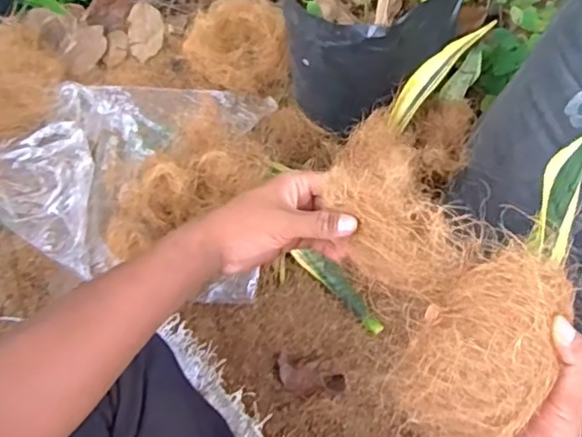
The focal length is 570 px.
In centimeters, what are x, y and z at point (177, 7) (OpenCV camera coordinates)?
(-18.6, -34.5, 94.8)

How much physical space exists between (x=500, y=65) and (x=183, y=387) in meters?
0.58

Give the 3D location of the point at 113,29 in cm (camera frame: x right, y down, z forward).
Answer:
(-27.6, -29.4, 89.6)

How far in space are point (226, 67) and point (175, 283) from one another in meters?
0.48

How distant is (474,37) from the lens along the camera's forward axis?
0.69m

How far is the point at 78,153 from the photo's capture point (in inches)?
31.12

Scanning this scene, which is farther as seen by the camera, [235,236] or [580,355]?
[235,236]

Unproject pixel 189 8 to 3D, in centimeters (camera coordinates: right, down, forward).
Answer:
(-16.9, -34.8, 95.9)

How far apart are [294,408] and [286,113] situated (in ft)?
1.32

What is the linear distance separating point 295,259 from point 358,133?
0.576 feet

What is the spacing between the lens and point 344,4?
28.20 inches

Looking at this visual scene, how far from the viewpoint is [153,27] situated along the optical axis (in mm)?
903

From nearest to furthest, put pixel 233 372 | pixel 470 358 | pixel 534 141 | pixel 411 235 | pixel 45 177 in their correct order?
pixel 470 358 < pixel 411 235 < pixel 534 141 < pixel 233 372 < pixel 45 177

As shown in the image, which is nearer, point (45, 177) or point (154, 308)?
point (154, 308)

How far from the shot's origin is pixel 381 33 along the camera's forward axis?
2.107ft

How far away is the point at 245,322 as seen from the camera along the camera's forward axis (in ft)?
2.30

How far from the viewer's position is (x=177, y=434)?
469 millimetres

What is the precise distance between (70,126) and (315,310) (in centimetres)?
44.1

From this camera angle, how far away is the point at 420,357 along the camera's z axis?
36.1cm

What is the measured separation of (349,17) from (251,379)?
454 mm

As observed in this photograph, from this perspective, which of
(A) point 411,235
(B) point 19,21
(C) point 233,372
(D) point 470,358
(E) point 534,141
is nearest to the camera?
(D) point 470,358

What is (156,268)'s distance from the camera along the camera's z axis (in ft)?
1.42

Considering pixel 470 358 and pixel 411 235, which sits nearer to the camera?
pixel 470 358
